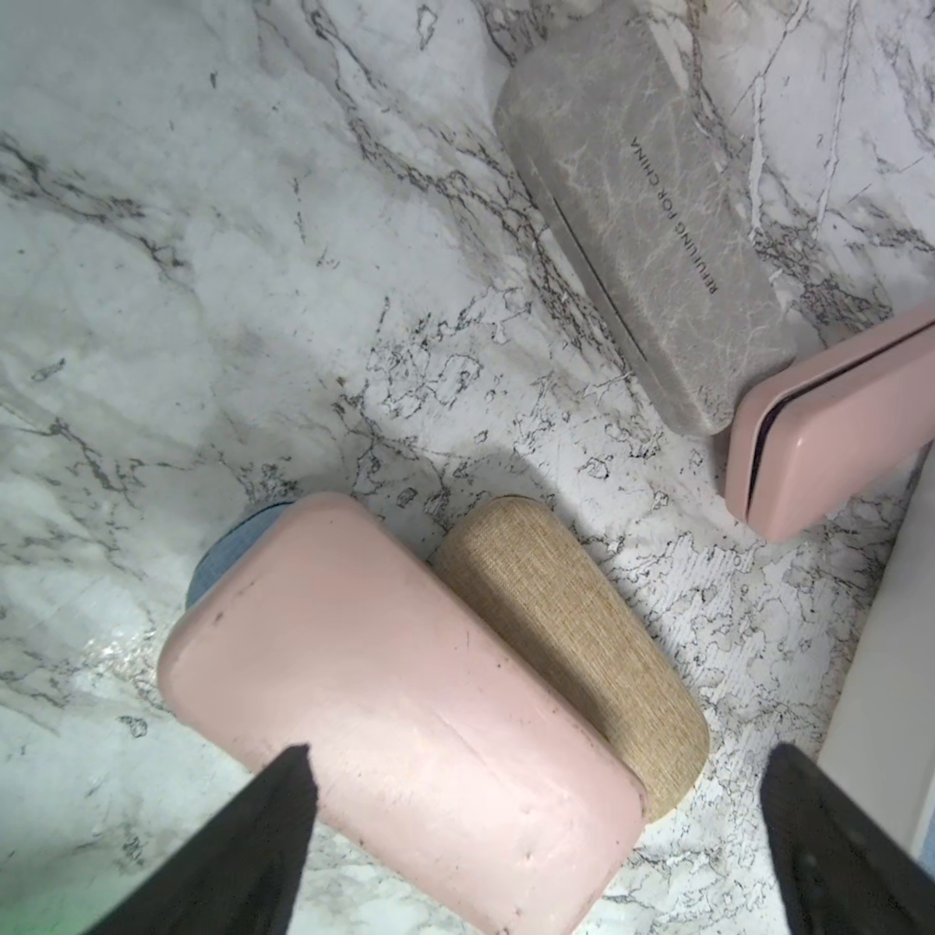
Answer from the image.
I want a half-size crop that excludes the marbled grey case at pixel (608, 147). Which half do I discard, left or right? right
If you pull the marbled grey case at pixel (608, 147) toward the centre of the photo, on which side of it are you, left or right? left
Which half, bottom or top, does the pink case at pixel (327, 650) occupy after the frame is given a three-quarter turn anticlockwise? top
